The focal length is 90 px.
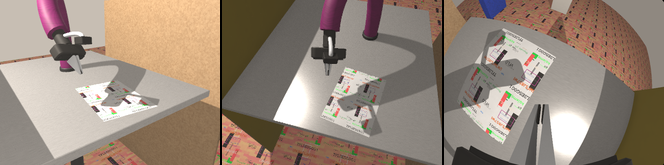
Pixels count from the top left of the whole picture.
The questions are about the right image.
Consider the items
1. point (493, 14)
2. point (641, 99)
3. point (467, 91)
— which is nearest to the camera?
point (467, 91)

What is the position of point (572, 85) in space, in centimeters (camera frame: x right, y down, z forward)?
(5.2, 0.9, 23.6)

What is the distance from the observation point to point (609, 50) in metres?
1.45

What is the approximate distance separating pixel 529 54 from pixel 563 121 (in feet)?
0.67

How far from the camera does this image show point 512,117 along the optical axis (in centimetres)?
18.9

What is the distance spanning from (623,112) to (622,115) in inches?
0.66

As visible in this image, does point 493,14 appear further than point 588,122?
Yes

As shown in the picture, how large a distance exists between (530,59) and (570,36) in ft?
4.32

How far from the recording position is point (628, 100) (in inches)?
11.44

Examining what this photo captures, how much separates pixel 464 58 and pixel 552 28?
1.36m

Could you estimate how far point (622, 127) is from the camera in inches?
10.38

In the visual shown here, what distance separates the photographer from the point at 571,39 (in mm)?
1259

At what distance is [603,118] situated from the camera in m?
0.24

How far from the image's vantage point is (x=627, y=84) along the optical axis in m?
1.46

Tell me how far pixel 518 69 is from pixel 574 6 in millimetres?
2344

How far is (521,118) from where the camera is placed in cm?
19.4

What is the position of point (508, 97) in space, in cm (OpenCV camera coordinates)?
(-11.4, 3.9, 19.5)

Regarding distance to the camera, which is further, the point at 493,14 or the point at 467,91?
the point at 493,14

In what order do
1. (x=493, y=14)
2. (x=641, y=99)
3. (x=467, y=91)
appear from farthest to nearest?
1. (x=493, y=14)
2. (x=641, y=99)
3. (x=467, y=91)

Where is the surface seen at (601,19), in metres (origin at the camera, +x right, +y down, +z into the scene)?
(1.289, -1.688, 1.632)

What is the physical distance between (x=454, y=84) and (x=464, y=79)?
0.06 m

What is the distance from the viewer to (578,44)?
1.28 meters
